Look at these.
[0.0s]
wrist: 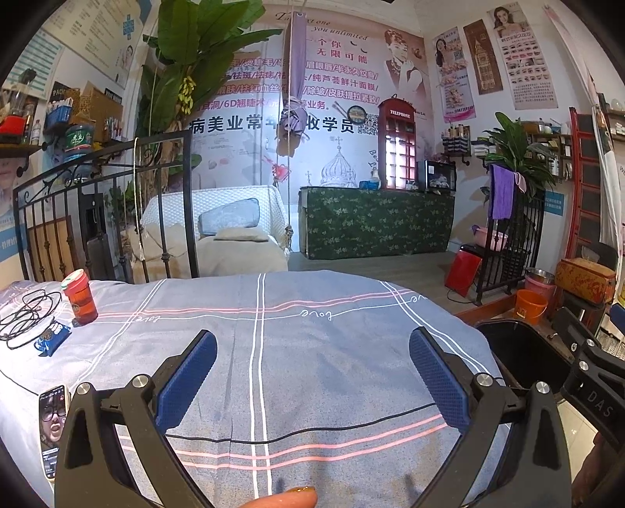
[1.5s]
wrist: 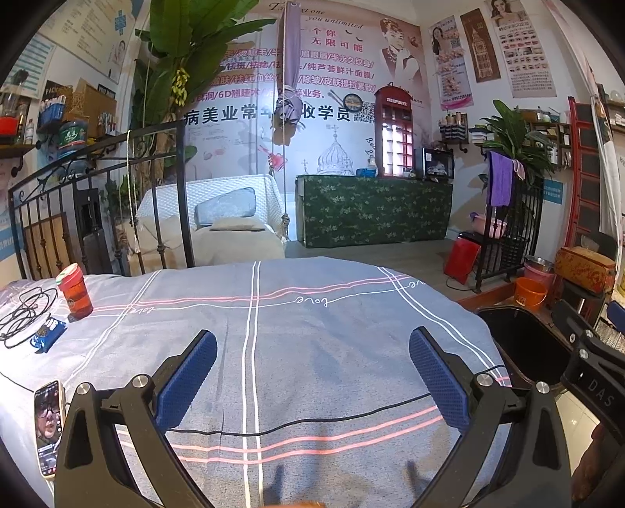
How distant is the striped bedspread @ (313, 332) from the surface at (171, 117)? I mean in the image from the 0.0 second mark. 2217 millimeters
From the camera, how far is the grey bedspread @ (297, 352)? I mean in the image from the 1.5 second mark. 321 millimeters
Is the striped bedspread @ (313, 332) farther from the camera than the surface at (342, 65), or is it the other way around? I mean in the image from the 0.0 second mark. the surface at (342, 65)
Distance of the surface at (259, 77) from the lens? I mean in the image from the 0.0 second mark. 2137 millimeters
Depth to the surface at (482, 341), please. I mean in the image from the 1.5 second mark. 288 millimeters
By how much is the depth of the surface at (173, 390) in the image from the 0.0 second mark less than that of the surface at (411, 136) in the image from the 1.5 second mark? 2572 millimeters
